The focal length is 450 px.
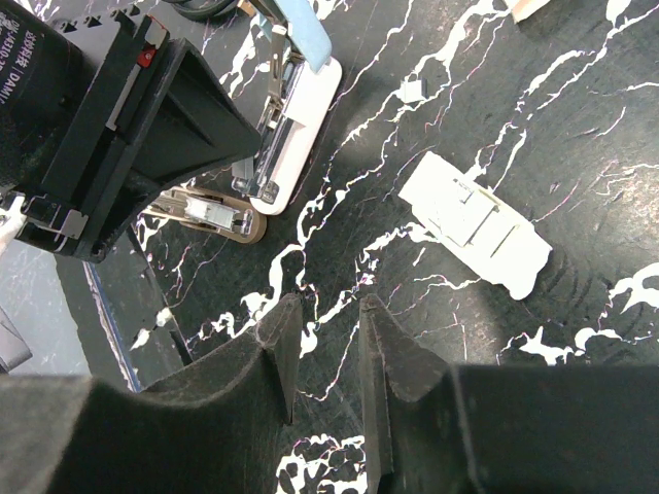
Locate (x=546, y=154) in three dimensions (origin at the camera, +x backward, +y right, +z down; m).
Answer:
(-0.201, 0.100, -0.042)

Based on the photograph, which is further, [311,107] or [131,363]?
[131,363]

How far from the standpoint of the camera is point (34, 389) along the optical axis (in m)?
0.034

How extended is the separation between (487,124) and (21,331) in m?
0.557

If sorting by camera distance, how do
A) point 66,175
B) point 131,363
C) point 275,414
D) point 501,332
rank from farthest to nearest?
point 131,363
point 501,332
point 66,175
point 275,414

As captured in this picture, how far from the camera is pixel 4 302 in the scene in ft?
1.850

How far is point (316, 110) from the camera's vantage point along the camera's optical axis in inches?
10.71

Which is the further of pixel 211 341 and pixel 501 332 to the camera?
pixel 211 341

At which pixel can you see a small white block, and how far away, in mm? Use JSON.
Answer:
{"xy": [475, 226], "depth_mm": 211}

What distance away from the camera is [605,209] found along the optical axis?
0.185m

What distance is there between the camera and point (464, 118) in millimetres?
225

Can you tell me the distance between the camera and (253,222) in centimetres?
29.9

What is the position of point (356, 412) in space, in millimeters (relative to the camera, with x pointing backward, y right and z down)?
(-253, 16, 94)

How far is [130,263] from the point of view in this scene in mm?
403

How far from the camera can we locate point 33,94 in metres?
0.154

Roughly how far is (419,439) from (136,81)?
0.588 ft

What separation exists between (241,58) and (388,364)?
0.301 meters

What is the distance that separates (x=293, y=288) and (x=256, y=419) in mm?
204

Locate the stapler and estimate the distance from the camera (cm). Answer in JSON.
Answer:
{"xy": [297, 113], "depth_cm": 26.7}
